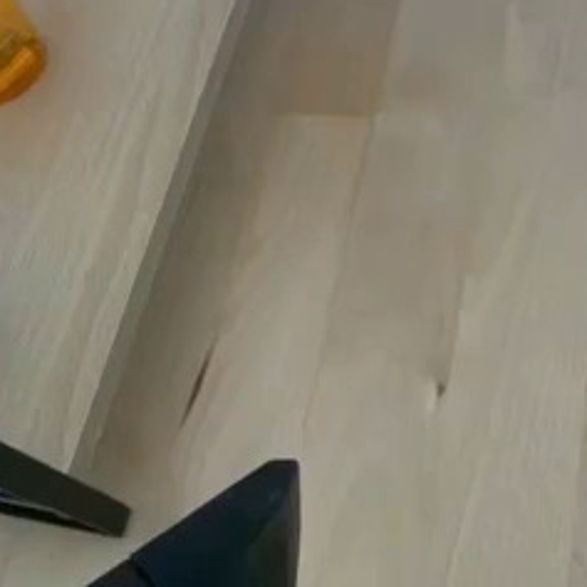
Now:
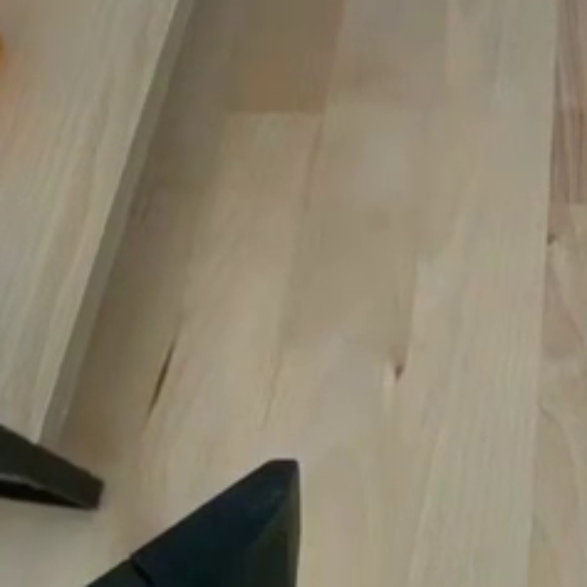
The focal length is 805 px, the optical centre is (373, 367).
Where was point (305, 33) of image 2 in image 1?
[352, 44]
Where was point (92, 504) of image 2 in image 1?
[118, 531]
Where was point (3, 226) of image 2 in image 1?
[42, 235]
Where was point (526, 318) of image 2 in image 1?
[574, 347]
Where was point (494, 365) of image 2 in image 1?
[540, 395]
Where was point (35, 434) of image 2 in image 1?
[67, 462]
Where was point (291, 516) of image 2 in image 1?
on the gripper
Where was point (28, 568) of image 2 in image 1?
out of view
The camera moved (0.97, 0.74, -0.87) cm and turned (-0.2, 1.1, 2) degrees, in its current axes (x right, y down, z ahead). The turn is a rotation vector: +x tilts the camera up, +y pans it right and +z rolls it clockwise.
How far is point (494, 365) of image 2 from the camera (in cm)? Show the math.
Same point in image 1: (540, 395)
Lens distortion: small
Without the rotation = (540, 395) rotated by (0.2, -1.1, -2) degrees = (525, 387)
Shift in x = 525 - 494 = 31 px
Pixels from centre = 525 - 373 = 152 px
Depth = (focal length * move right - pixels from centre * move ahead) / shift = (805 * 0.97 - 152 * (-0.87)) / 31 = (780.85 - (-132.24)) / 31 = 913.09 / 31 = 29.5 cm
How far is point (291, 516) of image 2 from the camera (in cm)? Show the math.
Same point in image 1: it moves with the camera, so can't triangulate
Depth by eye: about 9.8 cm
